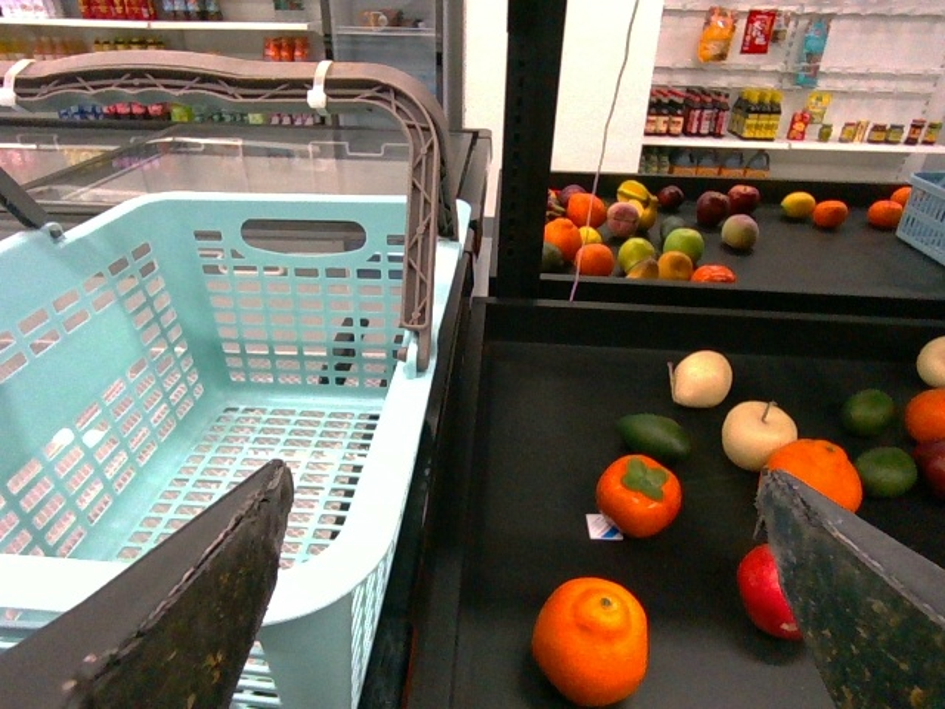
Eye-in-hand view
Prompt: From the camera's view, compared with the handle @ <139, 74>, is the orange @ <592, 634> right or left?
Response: right

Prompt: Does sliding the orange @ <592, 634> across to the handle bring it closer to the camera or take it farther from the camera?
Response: closer

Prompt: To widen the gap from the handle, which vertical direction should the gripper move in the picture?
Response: down

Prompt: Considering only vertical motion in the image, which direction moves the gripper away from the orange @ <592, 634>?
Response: up

